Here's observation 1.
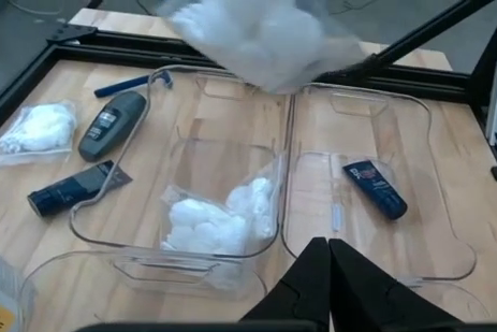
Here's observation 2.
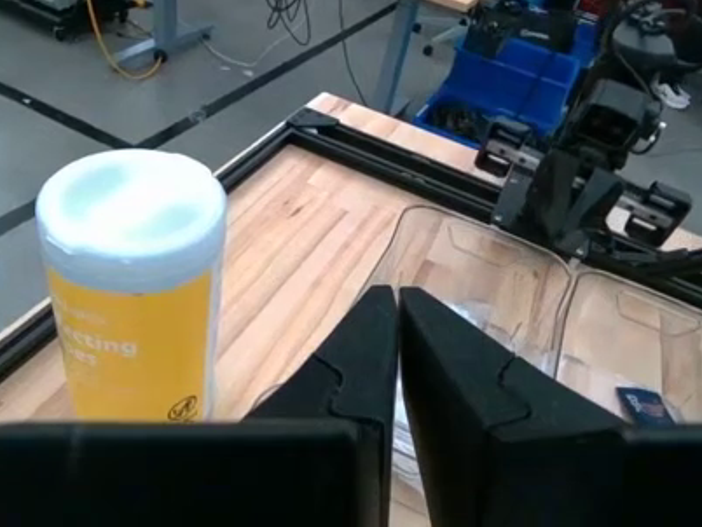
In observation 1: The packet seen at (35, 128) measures 3.5 in across.
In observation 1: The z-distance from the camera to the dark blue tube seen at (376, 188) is 17.7 in.
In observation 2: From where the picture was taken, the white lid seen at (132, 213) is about 12.5 in away.
